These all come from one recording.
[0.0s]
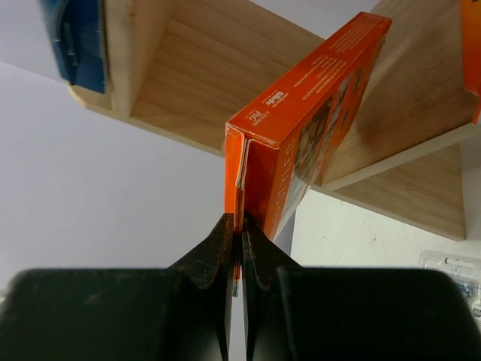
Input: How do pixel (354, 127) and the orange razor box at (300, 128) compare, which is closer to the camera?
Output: The orange razor box at (300, 128)
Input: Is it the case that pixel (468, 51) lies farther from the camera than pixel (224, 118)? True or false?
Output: False
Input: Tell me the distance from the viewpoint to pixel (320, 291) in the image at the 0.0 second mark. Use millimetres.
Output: 32 millimeters
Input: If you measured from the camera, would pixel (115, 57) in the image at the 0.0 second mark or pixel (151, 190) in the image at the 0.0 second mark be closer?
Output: Pixel (115, 57) in the image at the 0.0 second mark
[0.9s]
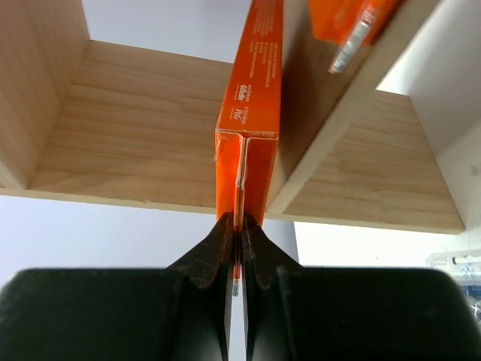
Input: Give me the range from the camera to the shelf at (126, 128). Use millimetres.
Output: 282 millimeters
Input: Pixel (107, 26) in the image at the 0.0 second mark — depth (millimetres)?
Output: 161 millimeters
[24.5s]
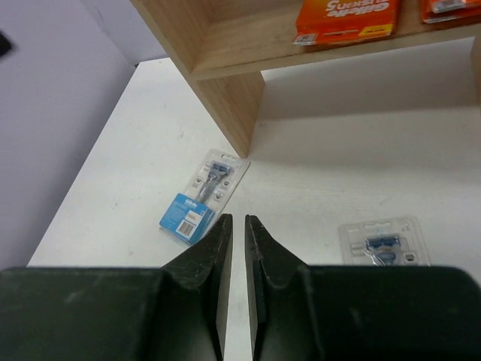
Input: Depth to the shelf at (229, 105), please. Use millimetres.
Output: 513 millimeters
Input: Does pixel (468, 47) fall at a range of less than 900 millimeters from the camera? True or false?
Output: True
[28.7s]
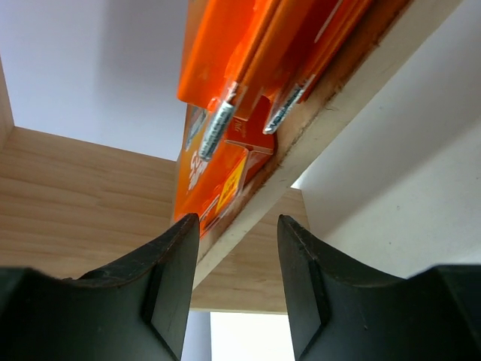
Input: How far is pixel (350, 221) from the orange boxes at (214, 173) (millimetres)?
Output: 284 millimeters
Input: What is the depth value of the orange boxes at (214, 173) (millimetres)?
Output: 149 millimeters
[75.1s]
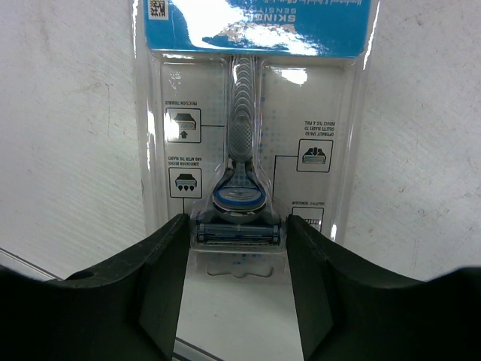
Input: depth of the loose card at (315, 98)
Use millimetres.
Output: 133 millimeters
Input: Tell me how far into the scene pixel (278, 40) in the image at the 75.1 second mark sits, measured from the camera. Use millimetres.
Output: 105 millimeters
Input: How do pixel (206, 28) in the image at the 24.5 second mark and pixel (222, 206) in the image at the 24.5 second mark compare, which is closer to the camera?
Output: Pixel (206, 28) in the image at the 24.5 second mark
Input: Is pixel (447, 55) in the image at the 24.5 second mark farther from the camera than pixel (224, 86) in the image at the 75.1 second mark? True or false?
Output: True
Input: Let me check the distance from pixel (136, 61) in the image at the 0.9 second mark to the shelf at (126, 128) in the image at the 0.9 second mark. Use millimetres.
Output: 99 millimeters
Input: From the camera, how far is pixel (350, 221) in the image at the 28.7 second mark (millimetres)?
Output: 379 millimeters
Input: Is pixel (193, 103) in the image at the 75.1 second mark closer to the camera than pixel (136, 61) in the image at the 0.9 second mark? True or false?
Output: True
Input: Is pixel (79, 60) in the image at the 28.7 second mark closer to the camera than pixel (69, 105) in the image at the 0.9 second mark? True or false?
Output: False
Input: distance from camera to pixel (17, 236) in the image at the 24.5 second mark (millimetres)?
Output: 683 millimeters
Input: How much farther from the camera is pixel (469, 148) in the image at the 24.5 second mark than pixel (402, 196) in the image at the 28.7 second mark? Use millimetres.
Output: 103 millimeters
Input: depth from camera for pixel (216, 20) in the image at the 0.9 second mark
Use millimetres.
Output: 428 millimeters
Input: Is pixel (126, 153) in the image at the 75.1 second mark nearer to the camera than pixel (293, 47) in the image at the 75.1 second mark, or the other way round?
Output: Pixel (293, 47) in the image at the 75.1 second mark
